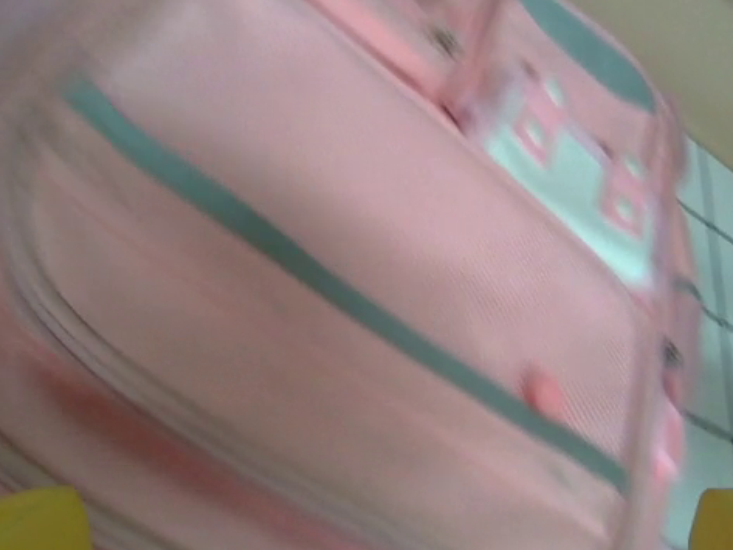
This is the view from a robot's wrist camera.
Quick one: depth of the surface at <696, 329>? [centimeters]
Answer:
46.3 cm
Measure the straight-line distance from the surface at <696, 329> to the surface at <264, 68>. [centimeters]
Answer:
40.3 cm
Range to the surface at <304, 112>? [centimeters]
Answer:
20.5 cm
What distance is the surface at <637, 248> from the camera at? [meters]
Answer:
0.282 m
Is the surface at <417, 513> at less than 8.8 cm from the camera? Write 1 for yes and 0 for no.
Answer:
0
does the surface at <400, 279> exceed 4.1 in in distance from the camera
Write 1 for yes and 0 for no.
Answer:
1
